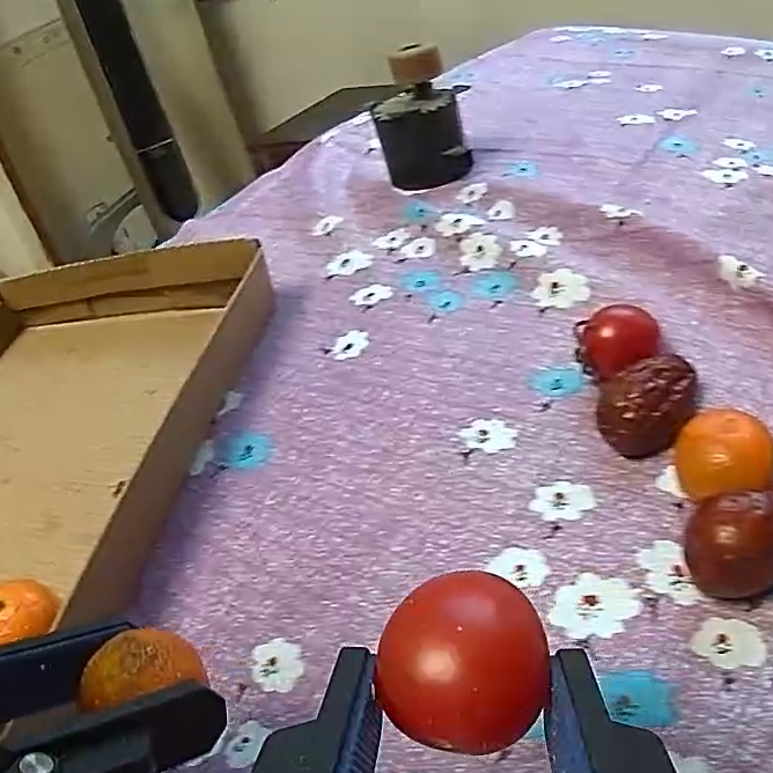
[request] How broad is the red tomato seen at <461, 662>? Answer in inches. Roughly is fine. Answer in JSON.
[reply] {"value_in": 1}
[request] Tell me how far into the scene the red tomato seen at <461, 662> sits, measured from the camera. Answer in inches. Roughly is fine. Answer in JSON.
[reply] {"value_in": 4}
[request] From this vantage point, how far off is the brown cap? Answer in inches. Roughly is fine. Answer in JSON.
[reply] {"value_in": 15}
